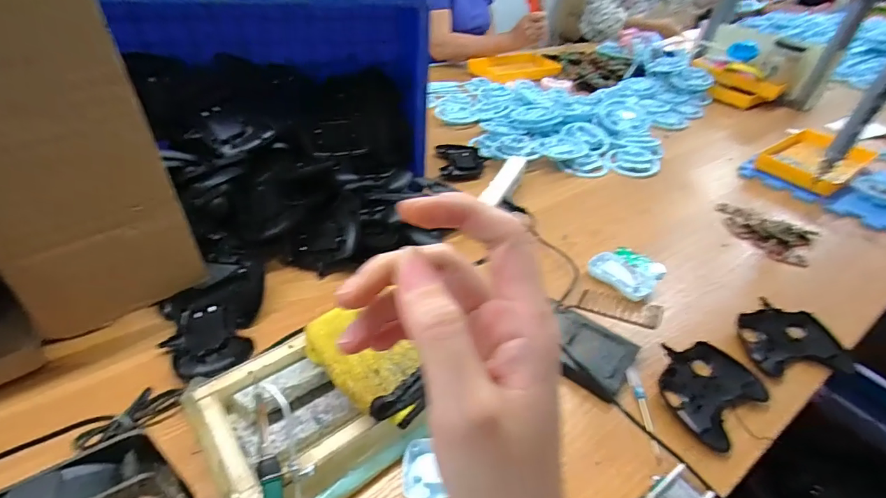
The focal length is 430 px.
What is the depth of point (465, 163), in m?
0.849
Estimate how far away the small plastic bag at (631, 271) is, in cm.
63.6
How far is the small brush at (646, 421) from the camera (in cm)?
45.4
